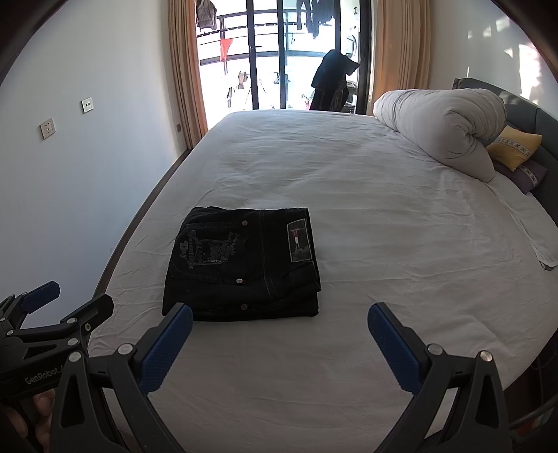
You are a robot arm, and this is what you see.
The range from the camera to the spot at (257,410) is 0.196 m.
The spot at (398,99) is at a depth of 0.952 m.
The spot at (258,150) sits 0.728 m from the camera.
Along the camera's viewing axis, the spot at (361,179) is 0.591 m out.
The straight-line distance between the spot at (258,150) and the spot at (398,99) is 0.992 m.
